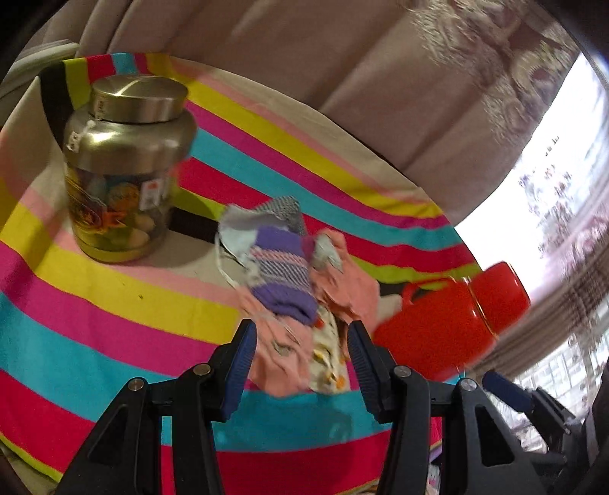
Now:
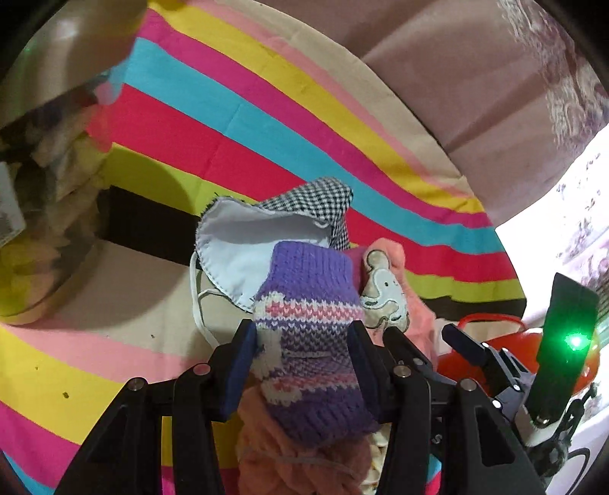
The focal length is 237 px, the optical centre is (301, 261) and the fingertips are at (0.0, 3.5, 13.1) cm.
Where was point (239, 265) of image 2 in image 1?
[241, 240]
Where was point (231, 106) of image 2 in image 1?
[232, 156]
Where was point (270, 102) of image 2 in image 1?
[257, 151]
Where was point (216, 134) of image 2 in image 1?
[225, 175]
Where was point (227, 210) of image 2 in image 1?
[234, 211]
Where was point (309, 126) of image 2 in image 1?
[285, 166]
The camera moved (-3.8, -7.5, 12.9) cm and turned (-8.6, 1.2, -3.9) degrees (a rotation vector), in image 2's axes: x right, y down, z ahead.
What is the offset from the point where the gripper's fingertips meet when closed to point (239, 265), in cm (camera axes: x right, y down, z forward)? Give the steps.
In image 1: (241, 240)
Lens distortion: small
Corrected for the turn = (241, 240) rotated by (8.6, -1.2, 3.9) degrees = (237, 199)
Shift in y = 199 - 265 = -66 px
Pixels from centre = 199 - 261 = -62 px
Depth = (focal length × move down - pixels from centre × move ahead) / shift = (237 × (-7.5) - (-62) × 12.9) / (-66) = (-1777.5 - (-799.8)) / (-66) = -977.7 / (-66) = 14.8 cm
Right of the camera = (x - centre x) × depth / focal length = (239 - 301) × 14.8 / 237 = -3.9 cm
Down from the camera = (y - centre y) × depth / focal length = (265 - 261) × 14.8 / 237 = 0.2 cm
From the fingertips = (right, down, depth) - fingertips = (-3.9, 0.2, 14.8) - (0.0, 3.5, 13.1) = (-3.9, -3.3, 1.7) cm
Would the fingertips close on that exact spot? no
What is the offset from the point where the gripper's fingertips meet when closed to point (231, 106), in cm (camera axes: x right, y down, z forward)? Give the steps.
In image 1: (232, 156)
Lens distortion: too large to triangulate
Estimated depth ≈ 22.0 cm
Right of the camera ≈ -8.0 cm
Down from the camera ≈ -17.9 cm
From the fingertips = (right, down, depth) - fingertips = (-8.0, -17.9, 22.0) - (0.0, 3.5, 13.1) = (-8.0, -21.4, 8.9) cm
Would the fingertips close on that exact spot? no
